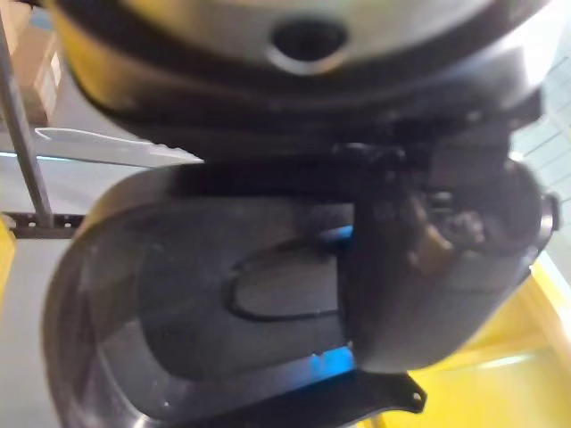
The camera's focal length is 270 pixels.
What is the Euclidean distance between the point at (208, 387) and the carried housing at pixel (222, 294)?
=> 4.9 cm
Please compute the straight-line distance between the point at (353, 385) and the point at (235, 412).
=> 5.8 cm
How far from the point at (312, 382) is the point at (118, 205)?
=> 11.6 cm
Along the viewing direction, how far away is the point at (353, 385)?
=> 13.5 cm
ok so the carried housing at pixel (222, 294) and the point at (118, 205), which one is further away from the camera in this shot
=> the carried housing at pixel (222, 294)
